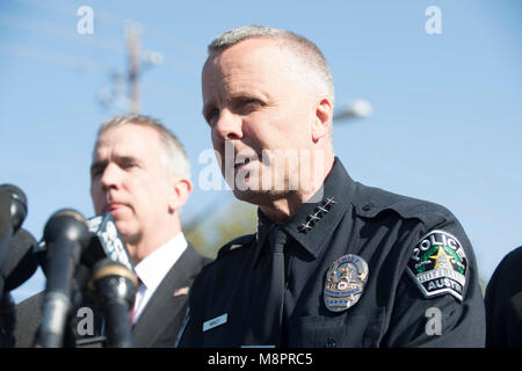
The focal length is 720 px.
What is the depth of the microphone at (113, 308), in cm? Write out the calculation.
Edges: (115, 262), (106, 346)
Real span across the line of sight: about 25.9 cm
Span in pixels = sqrt((115 - 106)^2 + (346 - 262)^2) = 84 px
Distance from the camera = focal length * real span / span in pixels = 720 * 25.9 / 84 = 222.0 cm
